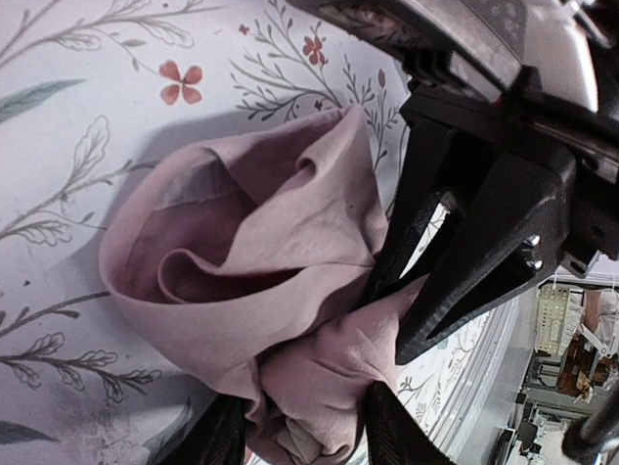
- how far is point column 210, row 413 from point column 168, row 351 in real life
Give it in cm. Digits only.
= 2.1
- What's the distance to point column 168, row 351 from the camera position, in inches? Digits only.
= 2.6
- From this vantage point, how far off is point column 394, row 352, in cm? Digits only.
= 10.2
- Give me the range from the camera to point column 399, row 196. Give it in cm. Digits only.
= 11.4
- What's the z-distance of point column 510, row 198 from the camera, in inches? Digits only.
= 3.2
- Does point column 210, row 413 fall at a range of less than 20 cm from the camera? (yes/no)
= yes
